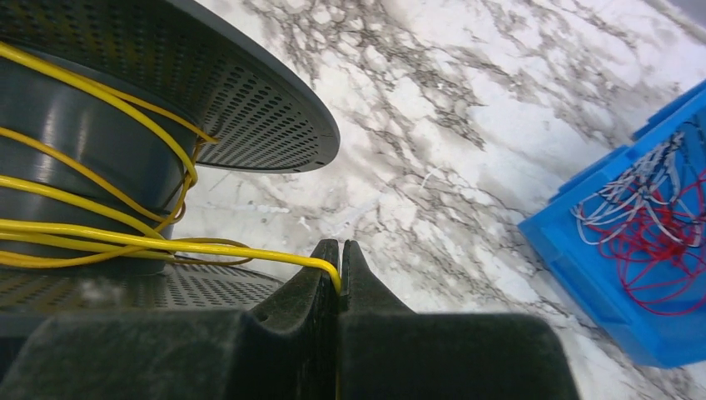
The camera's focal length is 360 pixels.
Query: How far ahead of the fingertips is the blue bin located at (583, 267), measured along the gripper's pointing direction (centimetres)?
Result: approx. 7.1 cm
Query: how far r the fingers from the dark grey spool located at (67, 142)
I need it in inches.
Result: approx. 3.9 in
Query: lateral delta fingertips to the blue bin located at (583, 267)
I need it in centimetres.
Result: right by 19.8 cm
